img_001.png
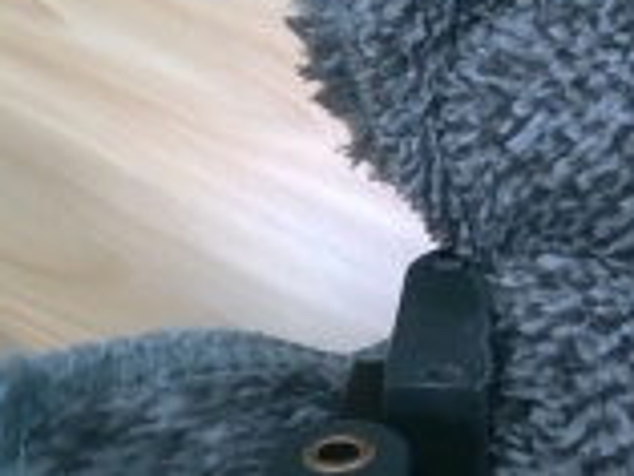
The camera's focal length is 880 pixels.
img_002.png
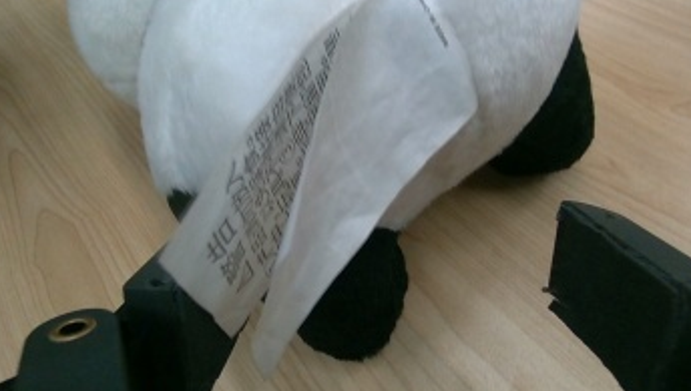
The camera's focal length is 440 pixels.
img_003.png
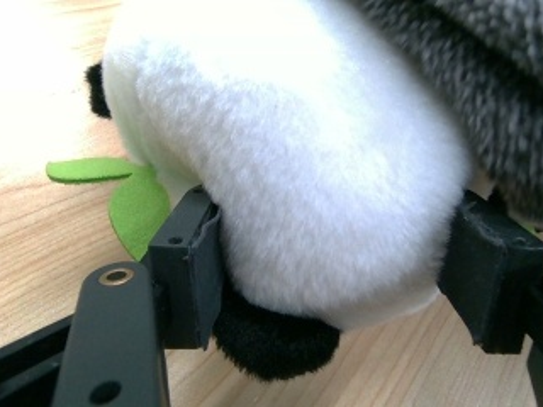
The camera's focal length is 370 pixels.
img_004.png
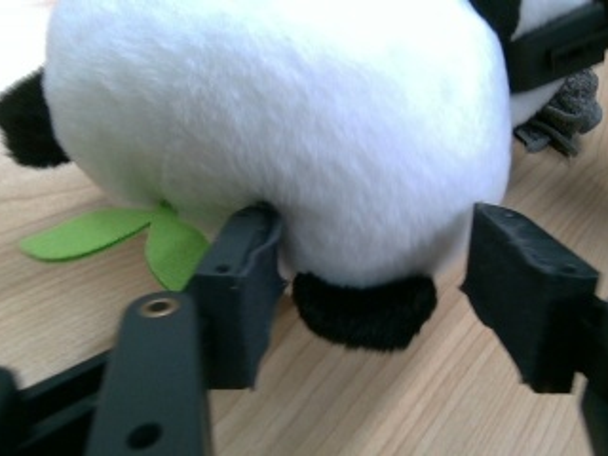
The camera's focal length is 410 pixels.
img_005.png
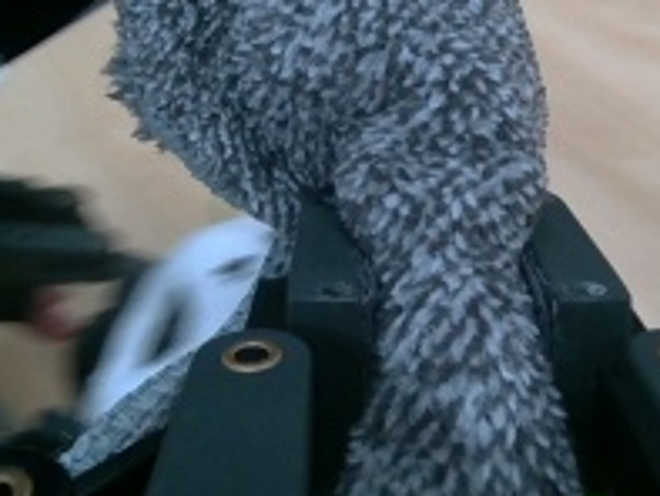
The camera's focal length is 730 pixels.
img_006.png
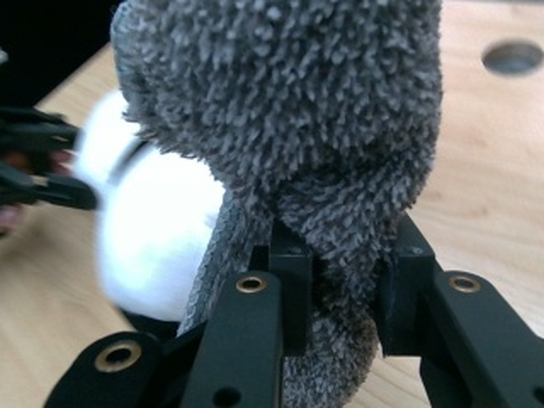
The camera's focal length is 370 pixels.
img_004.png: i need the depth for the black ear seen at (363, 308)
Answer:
10.7 centimetres
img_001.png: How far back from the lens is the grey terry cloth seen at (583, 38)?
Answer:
8.3 centimetres
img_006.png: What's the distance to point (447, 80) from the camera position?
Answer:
32.2 centimetres
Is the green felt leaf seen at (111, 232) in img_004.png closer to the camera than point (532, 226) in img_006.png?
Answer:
yes
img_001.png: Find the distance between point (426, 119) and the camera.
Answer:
9.0 centimetres
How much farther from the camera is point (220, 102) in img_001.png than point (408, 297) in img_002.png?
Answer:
9.0 centimetres
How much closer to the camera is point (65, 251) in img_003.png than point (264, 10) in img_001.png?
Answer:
13.2 centimetres
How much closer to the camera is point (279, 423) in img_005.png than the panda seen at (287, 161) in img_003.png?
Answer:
3.1 centimetres
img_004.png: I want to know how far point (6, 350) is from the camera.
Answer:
13.1 centimetres
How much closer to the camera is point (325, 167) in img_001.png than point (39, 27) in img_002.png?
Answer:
9.9 centimetres
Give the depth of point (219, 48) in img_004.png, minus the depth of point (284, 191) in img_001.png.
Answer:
-15.1 centimetres
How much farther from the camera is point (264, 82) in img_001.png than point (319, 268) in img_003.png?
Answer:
16.9 centimetres
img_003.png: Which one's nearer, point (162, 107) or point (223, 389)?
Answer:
point (162, 107)
